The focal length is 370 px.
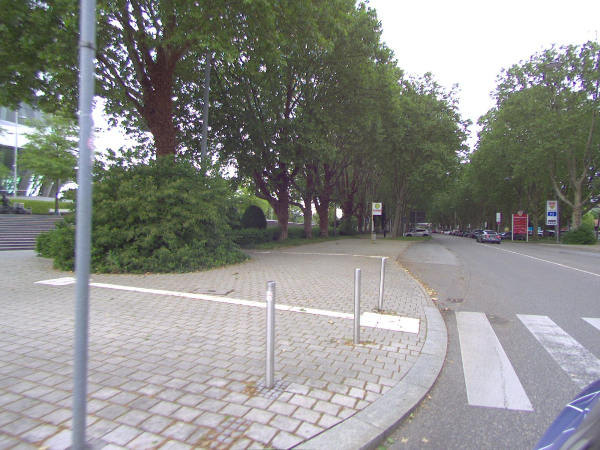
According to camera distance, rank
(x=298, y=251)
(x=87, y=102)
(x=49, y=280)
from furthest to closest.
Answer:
(x=298, y=251) > (x=49, y=280) > (x=87, y=102)

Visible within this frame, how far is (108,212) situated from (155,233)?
4.94 ft

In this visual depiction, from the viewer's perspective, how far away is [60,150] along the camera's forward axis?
112 ft

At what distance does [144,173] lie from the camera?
1212cm

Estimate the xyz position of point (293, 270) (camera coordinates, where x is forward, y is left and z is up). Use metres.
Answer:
(10.71, 0.19, -1.27)

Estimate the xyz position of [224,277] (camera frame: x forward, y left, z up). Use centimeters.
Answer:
(946, 195, -129)

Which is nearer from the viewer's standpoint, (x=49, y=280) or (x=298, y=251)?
(x=49, y=280)

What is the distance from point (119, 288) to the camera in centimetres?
768

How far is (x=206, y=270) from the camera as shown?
10604 mm

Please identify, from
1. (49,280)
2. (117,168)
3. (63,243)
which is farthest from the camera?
(117,168)

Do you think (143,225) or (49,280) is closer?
(49,280)

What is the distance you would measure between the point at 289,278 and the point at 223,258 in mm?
3516

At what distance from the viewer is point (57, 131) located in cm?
3407

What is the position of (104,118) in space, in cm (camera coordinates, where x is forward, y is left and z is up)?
(223, 121, 63)

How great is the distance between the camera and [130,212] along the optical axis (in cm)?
1060

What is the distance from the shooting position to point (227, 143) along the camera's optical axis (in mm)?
21780

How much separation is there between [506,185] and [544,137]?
17.2 meters

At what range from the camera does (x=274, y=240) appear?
2675 cm

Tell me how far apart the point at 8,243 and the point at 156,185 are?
13702mm

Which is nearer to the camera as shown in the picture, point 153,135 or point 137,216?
point 137,216

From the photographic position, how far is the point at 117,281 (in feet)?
27.7

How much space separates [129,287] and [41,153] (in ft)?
117

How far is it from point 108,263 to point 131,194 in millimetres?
2480
